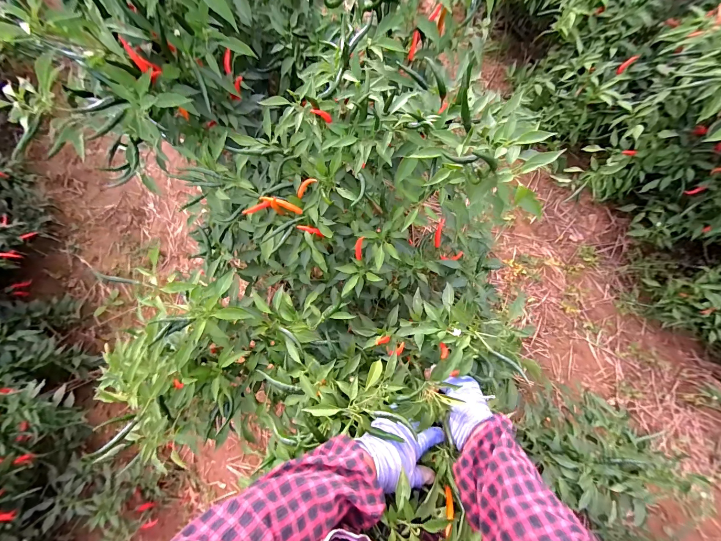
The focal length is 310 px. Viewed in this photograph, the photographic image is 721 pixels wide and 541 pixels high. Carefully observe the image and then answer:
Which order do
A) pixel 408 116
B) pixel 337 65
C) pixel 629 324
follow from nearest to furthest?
pixel 408 116, pixel 337 65, pixel 629 324

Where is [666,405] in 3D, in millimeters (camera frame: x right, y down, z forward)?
(1103, 486, 1105)

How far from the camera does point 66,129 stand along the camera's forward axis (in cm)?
53.9

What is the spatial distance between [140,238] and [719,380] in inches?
91.30

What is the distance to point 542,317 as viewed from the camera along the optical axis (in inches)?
46.27

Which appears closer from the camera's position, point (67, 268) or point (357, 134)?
point (357, 134)

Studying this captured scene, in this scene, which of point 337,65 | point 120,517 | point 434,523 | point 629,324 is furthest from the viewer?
point 629,324

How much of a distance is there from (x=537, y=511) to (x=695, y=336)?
1.346m

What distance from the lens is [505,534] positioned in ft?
1.015

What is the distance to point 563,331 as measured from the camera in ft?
3.899

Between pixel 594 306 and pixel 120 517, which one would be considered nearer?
pixel 120 517

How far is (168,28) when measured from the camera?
493 mm

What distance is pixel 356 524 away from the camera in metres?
0.348

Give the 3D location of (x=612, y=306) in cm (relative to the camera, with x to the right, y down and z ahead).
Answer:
(99.0, 14.3, 120.4)

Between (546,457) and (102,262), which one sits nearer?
(546,457)

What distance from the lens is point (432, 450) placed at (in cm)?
42.8

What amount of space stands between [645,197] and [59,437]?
2165mm

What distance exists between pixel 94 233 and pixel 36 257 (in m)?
0.234

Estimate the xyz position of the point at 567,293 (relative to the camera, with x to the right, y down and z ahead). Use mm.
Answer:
(815, 90, 1206)

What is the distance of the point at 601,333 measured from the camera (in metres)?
1.198

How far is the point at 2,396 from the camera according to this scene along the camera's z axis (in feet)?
2.590

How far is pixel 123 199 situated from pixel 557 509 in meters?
1.739

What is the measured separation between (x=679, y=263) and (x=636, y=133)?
63.8 centimetres
